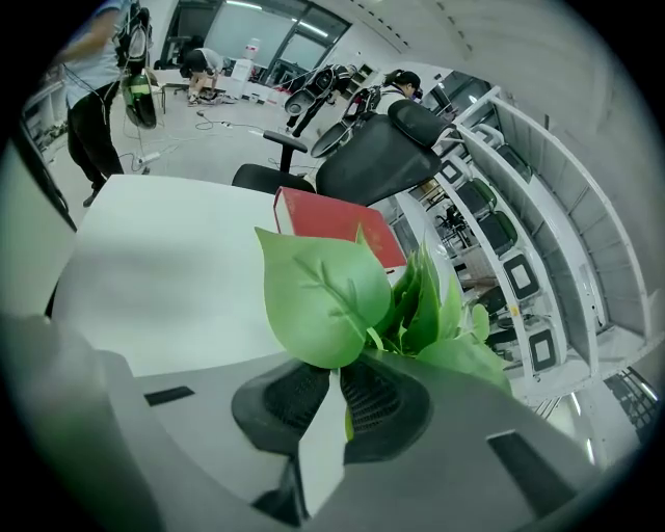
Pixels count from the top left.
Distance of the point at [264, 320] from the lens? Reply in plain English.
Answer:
Roughly 18.8cm.
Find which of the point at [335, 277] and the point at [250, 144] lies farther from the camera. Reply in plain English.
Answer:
The point at [250, 144], it's more distant.
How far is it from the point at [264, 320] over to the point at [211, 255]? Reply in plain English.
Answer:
Somewhere around 11.6cm.
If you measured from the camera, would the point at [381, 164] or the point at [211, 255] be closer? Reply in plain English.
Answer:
The point at [211, 255] is nearer the lens.
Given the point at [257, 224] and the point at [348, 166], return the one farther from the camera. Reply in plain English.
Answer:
The point at [348, 166] is further.
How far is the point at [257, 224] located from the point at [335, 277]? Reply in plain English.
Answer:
I'd say 22.0cm.
